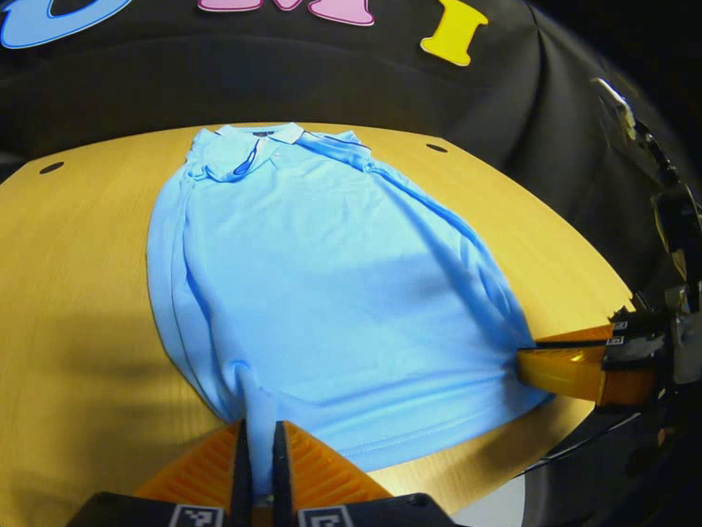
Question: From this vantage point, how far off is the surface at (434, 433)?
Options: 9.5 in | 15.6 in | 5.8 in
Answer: 5.8 in

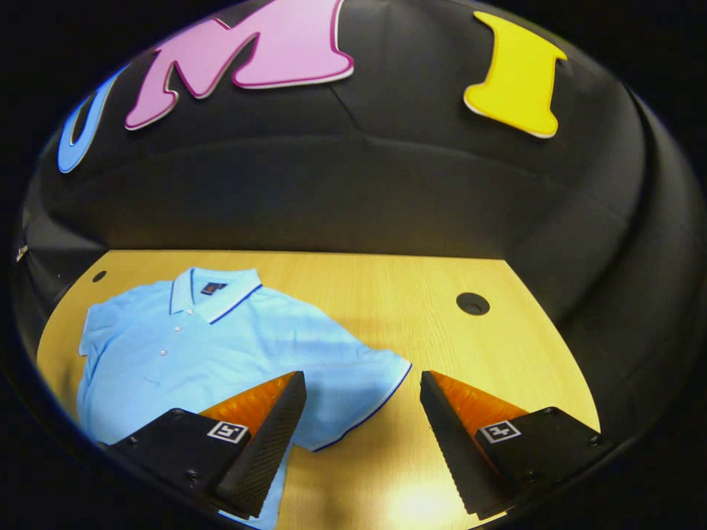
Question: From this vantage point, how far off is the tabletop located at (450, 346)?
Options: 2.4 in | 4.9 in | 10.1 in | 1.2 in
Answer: 10.1 in

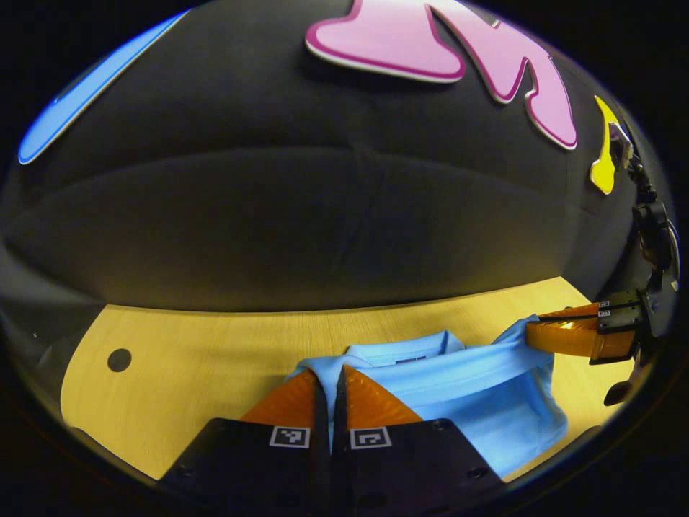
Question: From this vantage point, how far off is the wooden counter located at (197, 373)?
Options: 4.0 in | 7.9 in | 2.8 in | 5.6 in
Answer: 7.9 in

